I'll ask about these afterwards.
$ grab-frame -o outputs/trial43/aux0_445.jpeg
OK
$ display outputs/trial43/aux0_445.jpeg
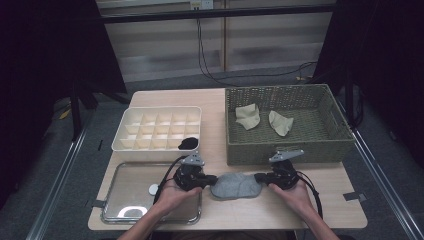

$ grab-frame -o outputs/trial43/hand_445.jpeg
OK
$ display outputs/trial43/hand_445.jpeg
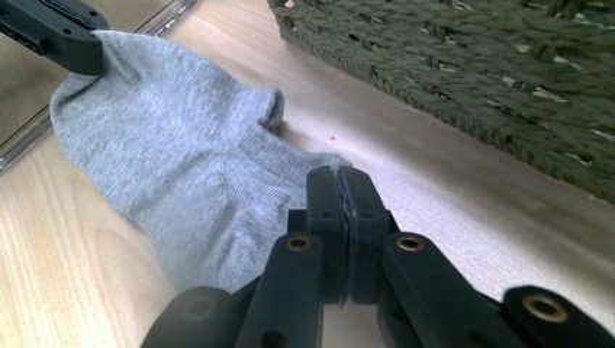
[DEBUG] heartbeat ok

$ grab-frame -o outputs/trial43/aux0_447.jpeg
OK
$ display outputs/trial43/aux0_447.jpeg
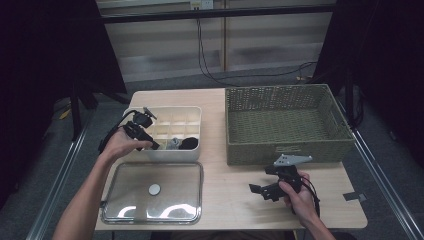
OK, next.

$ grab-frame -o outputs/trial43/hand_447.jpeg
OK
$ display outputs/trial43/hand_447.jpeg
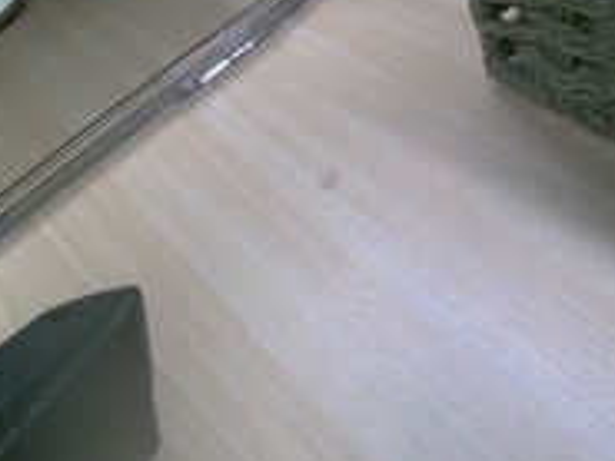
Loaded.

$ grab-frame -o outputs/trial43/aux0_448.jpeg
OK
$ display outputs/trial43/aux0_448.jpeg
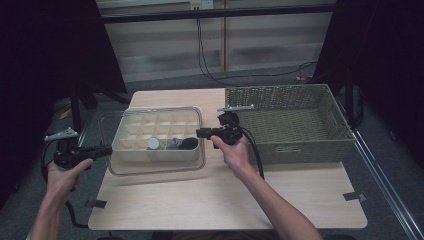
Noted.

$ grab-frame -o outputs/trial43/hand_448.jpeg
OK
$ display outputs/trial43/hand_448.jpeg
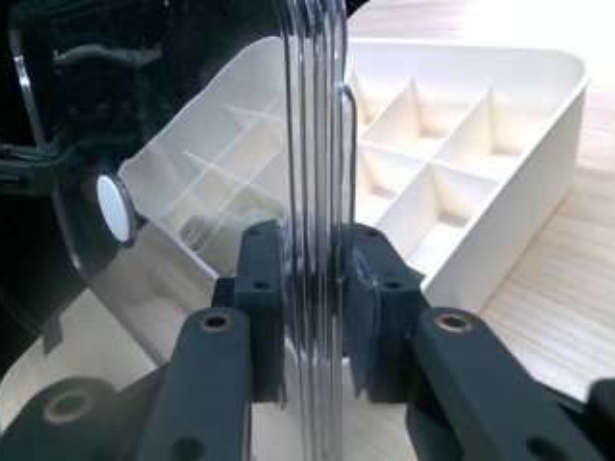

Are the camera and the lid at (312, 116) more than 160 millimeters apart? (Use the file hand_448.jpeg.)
No.

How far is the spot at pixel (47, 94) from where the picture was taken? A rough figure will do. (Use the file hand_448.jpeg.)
265 millimeters.

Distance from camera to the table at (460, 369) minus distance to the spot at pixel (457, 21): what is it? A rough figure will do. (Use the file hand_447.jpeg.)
-72 millimeters.

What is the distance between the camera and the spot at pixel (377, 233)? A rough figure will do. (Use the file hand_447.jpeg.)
178 millimeters.

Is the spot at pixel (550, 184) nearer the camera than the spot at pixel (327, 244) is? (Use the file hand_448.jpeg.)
No.

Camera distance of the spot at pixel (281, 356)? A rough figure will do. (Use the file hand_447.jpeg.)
167 millimeters.

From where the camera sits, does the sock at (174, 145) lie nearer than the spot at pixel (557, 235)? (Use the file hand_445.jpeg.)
No.

